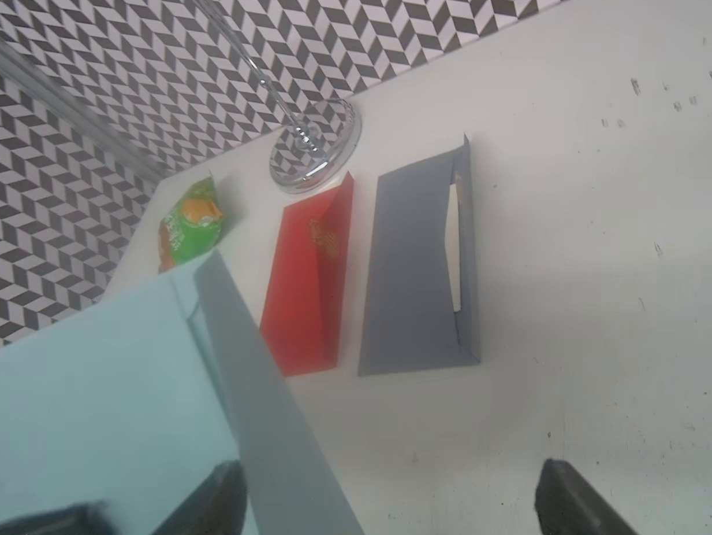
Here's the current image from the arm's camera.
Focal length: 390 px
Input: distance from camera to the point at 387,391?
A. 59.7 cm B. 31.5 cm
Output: B
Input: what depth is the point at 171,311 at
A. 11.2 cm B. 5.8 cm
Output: A
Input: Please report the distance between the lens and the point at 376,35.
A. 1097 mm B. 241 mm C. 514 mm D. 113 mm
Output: C
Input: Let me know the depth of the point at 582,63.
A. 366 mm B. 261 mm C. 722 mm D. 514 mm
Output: A
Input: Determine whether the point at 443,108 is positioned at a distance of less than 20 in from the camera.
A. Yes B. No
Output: A
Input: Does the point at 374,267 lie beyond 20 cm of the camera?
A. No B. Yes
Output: B
